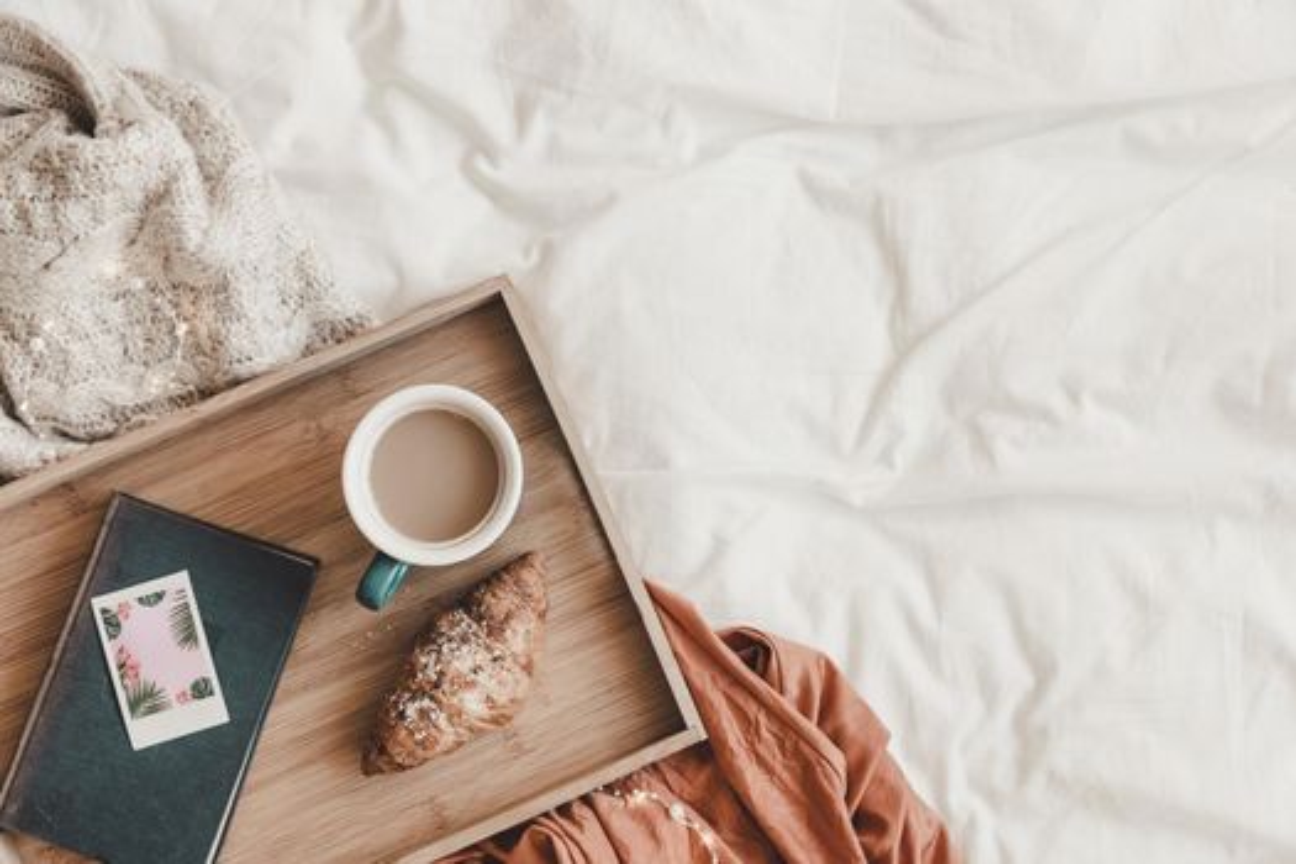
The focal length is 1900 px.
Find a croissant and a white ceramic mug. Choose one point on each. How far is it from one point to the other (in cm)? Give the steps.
Croissant: pixel (465, 672), depth ≈ 98.5 cm
White ceramic mug: pixel (391, 536), depth ≈ 98.6 cm
Gap in the image plane ≈ 8.0 cm
Depth gap = 98.6 - 98.5 = 0.1 cm
Distance = √(gap in the image plane² + depth gap²) = √(8.0² + 0.1²) = 8.0 cm
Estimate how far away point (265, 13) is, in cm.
111.8
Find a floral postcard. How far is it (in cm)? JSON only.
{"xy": [159, 660], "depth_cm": 100.9}
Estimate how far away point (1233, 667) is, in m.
1.115
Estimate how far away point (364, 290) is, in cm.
112.3
